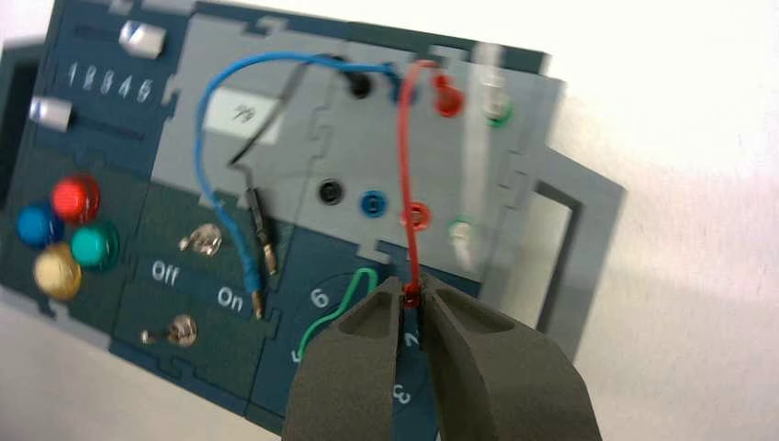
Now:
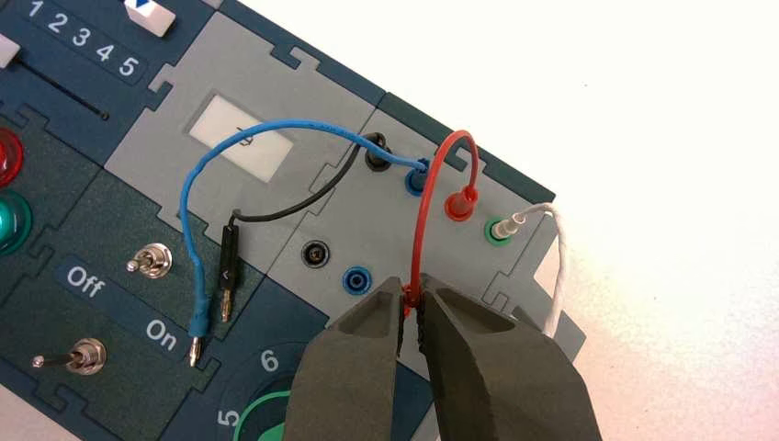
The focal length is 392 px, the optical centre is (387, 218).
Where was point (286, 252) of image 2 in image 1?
[305, 198]
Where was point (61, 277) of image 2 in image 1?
[148, 274]
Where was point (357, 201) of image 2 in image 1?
[353, 132]
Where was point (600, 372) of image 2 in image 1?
[690, 242]
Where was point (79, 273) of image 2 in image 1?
[159, 267]
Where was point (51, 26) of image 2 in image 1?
[87, 81]
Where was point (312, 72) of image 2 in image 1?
[283, 32]
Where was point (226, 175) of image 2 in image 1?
[241, 150]
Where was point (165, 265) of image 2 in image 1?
[216, 240]
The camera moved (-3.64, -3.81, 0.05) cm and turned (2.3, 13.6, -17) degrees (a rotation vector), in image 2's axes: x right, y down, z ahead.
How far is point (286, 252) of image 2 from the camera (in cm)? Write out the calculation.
Match in image 1: (305, 198)
Lens distortion: small
Corrected for the turn = (305, 198) rotated by (-2.3, -13.6, 17) degrees = (211, 173)
Parallax in y = 173 - 252 = -79 px
Pixels from centre = 173 - 218 = -45 px
Depth = (focal length × move down - pixels from centre × move ahead) / parallax = (392 × (-3.81) - (-45) × 0.05) / (-79) = (-1493.52 - (-2.25)) / (-79) = -1491.27 / (-79) = 18.9 cm
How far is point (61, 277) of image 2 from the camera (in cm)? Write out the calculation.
Match in image 1: (148, 274)
Lens distortion: small
Corrected for the turn = (148, 274) rotated by (-2.3, -13.6, 17) degrees = (-15, 200)
Parallax in y = 200 - 277 = -77 px
Pixels from centre = 200 - 218 = -18 px
Depth = (focal length × move down - pixels from centre × move ahead) / parallax = (392 × (-3.81) - (-18) × 0.05) / (-77) = (-1493.52 - (-0.9)) / (-77) = -1492.62 / (-77) = 19.4 cm
